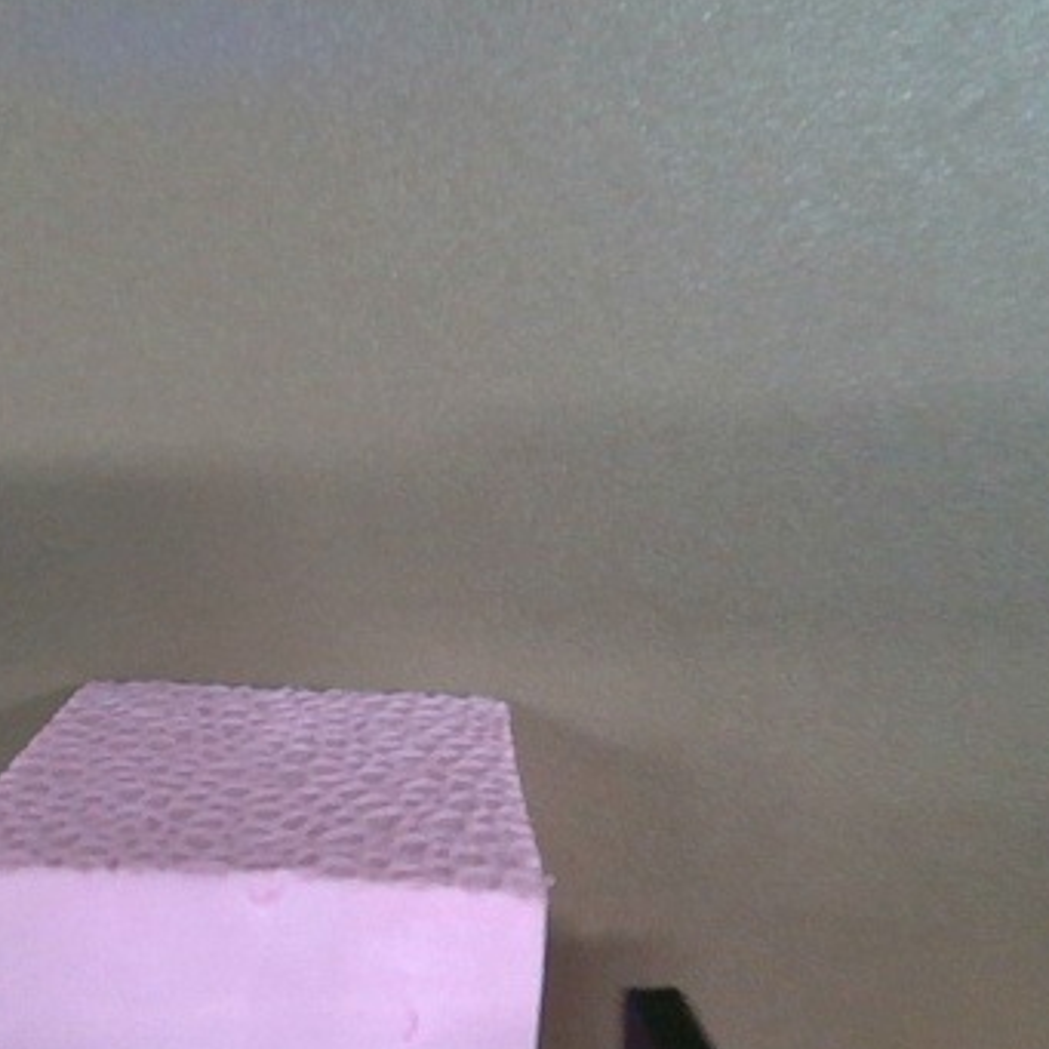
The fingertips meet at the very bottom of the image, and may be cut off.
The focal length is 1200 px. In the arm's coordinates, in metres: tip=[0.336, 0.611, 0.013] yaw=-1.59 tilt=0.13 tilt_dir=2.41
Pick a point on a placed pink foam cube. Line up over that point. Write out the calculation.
Placed pink foam cube: at (250, 1019)
Going straight down, the gripper lands at: (285, 1010)
Gap right in the image ~ 0.003 m
Gap up in the image ~ 0.028 m
Image right, in the arm's axes = (cos(yaw), sin(yaw)) = (cos(-1.59), sin(-1.59)) = (-0.019, -1.000)
Image up, in the arm's axes = (-sin(yaw), cos(yaw)) = (1.000, -0.019)
Move = gap right * image right + gap up * image up = 0.003 * (-0.019, -1.000) + 0.028 * (1.000, -0.019) = (0.028, -0.004) m
New position = tip + move = (0.336, 0.611) + (0.028, -0.004) = (0.364, 0.607) m
Length of the move = sqrt(0.028**2 + (-0.004)**2) = 0.028 m
Already lined up (within 0.02 m)? 0.028 >= 0.02, so no
